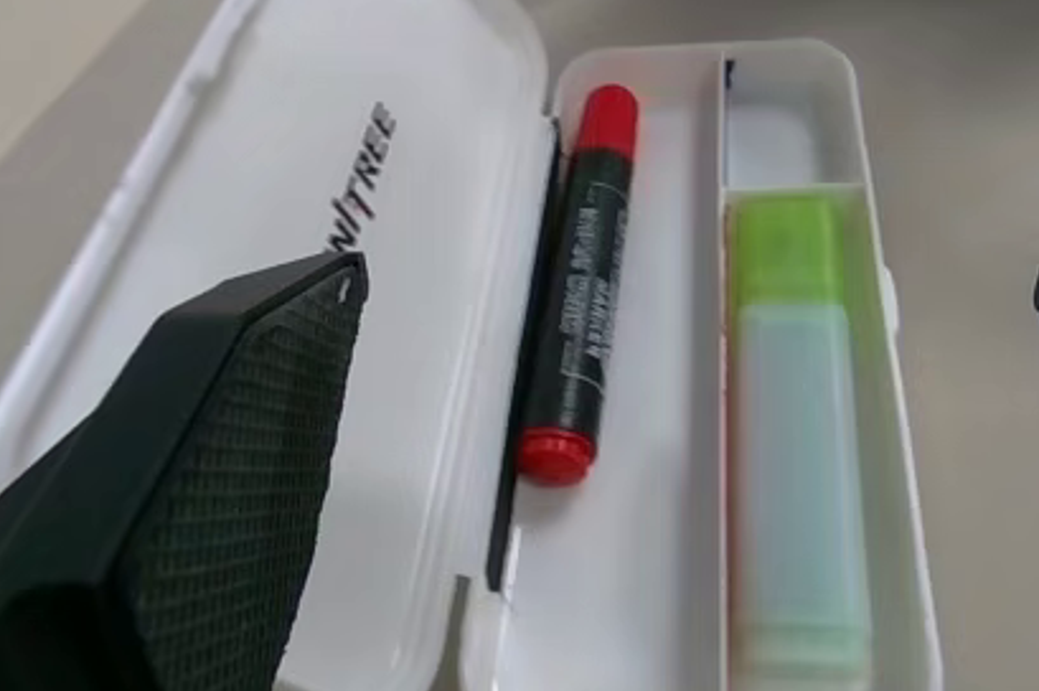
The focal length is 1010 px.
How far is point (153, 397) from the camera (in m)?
0.07
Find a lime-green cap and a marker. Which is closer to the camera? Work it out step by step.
Lime-green cap: pixel (783, 234), depth ~ 23.8 cm
Marker: pixel (557, 445), depth ~ 20.7 cm
Compare the depths: 20.7 < 23.8
Answer: marker
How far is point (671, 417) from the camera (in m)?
0.22
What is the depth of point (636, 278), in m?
0.24
